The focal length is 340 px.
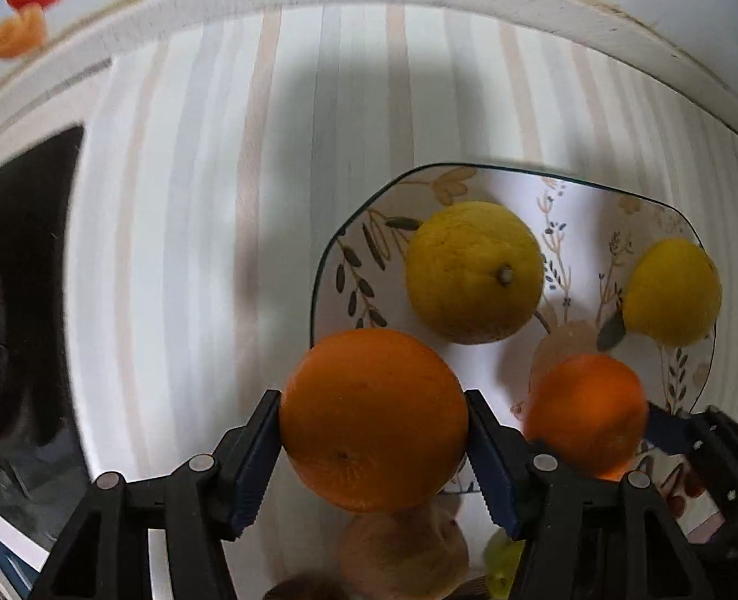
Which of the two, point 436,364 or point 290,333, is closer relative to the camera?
point 436,364

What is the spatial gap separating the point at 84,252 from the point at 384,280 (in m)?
0.19

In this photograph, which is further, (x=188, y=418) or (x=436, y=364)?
(x=188, y=418)

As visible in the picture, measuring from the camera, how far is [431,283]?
0.392ft

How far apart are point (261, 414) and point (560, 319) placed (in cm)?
15.7

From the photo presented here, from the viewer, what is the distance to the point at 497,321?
11.4 centimetres

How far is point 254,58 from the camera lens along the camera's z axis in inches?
6.49

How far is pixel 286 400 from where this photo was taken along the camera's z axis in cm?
9.5

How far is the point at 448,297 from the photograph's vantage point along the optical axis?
0.12 metres

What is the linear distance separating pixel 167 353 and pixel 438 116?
0.663 feet

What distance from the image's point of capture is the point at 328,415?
3.50 inches

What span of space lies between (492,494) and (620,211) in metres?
0.17

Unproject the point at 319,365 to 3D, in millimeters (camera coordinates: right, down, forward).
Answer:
(-14, 19, 95)

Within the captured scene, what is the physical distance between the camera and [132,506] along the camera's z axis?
5.5 cm

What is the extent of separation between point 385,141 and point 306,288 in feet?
0.29

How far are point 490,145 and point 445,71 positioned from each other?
0.183 feet

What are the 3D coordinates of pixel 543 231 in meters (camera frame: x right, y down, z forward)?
(0.093, -0.037, 0.162)

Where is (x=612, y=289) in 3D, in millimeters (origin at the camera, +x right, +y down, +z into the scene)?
(146, -7, 167)

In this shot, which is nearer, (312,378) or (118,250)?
(312,378)

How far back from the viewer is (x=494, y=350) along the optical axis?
0.17 m

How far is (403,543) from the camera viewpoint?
0.404ft
